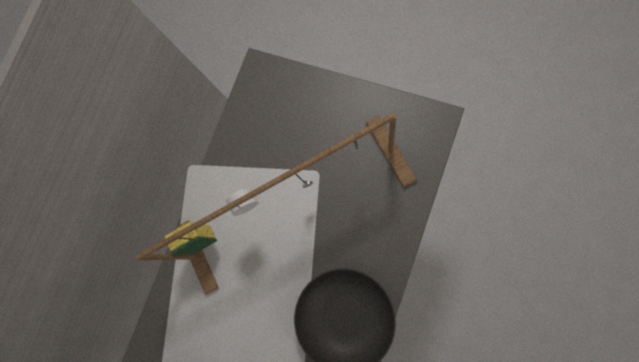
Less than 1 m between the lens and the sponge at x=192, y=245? yep
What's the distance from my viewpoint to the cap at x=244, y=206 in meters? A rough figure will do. 0.70 m
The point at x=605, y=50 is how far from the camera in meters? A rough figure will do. 1.59 m
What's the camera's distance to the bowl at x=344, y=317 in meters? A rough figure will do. 0.81 m
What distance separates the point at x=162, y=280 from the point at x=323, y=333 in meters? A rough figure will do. 0.37 m
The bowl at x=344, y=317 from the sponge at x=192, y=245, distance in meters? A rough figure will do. 0.33 m
